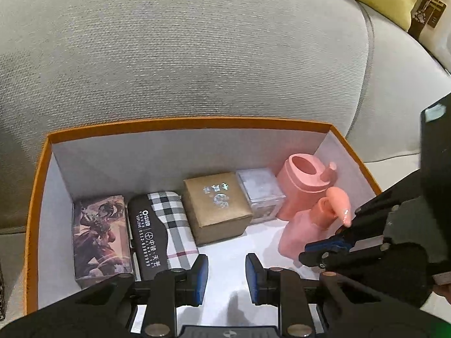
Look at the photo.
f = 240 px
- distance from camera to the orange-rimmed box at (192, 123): 18.8 centimetres
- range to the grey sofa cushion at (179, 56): 18.4 centimetres
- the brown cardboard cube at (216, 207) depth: 22.4 centimetres
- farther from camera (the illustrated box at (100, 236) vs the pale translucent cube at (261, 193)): The pale translucent cube
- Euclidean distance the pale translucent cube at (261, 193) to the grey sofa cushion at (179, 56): 15.6 centimetres
